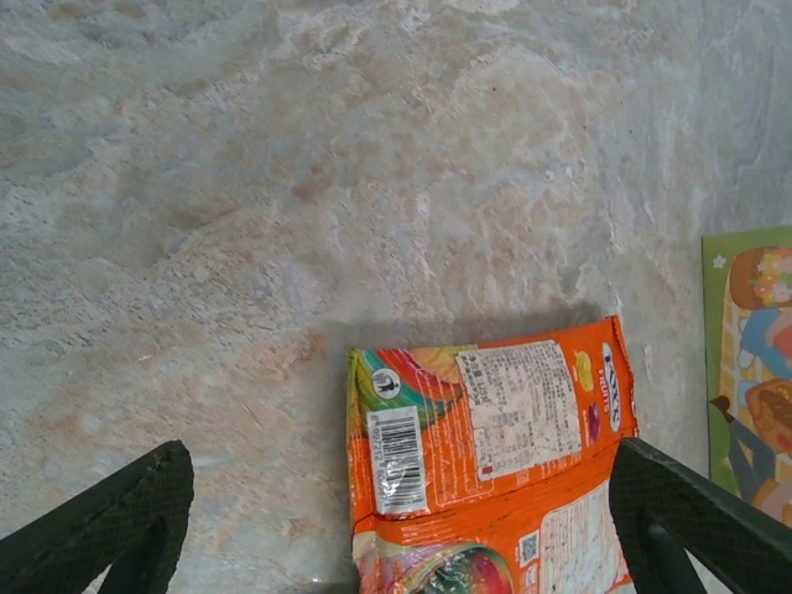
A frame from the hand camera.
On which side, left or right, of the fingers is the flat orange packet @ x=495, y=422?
I'm going with right.
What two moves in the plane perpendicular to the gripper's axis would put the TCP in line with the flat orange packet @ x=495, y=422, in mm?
It's 37mm to the right and 54mm down.
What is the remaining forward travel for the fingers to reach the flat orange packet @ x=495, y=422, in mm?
About 73mm along the axis.
